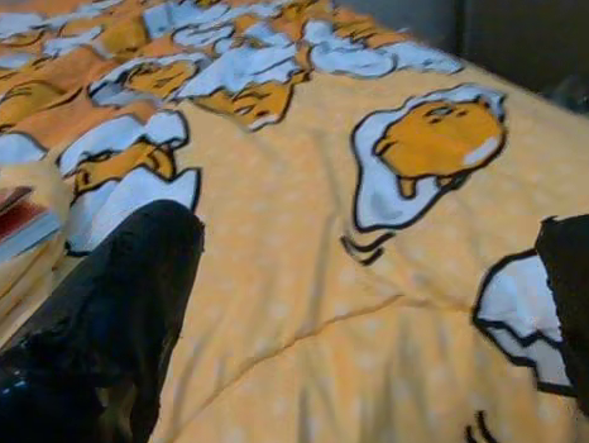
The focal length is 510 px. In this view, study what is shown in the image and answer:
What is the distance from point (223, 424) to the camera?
0.274m

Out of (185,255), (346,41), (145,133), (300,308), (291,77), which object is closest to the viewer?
(185,255)

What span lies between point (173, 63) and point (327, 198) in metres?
0.432

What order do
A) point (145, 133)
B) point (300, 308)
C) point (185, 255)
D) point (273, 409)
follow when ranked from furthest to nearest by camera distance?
point (145, 133) > point (300, 308) > point (273, 409) > point (185, 255)

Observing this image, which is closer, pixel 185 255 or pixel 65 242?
pixel 185 255

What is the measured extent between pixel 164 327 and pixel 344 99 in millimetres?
495

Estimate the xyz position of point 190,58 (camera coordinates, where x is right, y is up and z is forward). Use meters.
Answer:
(-0.151, 0.232, 0.745)

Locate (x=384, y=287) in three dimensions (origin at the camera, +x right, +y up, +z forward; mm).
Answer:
(57, -42, 331)

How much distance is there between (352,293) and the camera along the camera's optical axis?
0.328m

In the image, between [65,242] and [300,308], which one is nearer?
[300,308]

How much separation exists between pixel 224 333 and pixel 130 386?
251 mm

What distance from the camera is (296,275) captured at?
0.345 metres

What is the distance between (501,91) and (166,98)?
381mm

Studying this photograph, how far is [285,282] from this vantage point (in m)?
0.341

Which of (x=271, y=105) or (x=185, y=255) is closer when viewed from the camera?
(x=185, y=255)

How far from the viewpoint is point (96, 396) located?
2.54 inches

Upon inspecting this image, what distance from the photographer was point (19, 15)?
3.558 ft

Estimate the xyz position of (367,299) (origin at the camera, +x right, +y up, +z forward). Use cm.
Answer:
(4.4, -4.8, 32.4)

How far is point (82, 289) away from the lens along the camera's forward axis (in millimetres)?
71

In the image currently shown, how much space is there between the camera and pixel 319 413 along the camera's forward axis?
0.272 metres

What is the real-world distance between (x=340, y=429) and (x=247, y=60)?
0.549 metres

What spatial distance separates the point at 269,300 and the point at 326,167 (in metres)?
0.150

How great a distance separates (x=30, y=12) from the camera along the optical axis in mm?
1098
